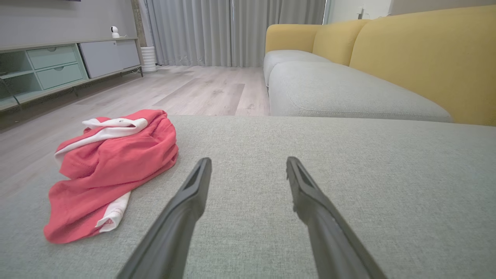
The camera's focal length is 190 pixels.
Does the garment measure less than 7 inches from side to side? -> yes
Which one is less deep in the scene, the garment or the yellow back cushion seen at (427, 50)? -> the garment
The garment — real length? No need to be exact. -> 7 inches
